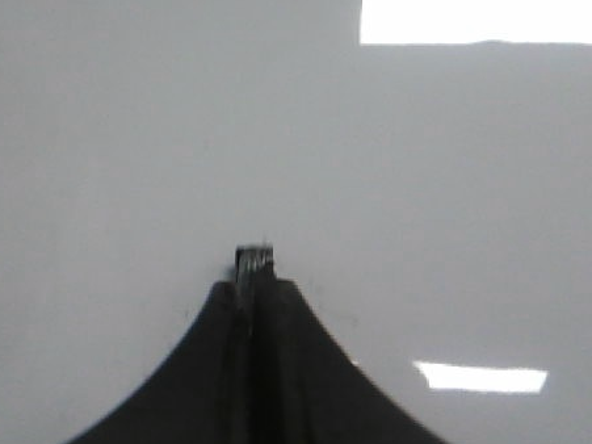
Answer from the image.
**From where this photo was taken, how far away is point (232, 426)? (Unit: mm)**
77 mm.

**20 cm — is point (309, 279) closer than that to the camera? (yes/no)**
No.

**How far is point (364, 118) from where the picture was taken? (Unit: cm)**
41.7 cm.

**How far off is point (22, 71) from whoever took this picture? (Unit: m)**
0.418 m.

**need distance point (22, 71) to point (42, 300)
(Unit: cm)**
15.5 cm.

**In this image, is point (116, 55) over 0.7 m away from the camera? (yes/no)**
No.

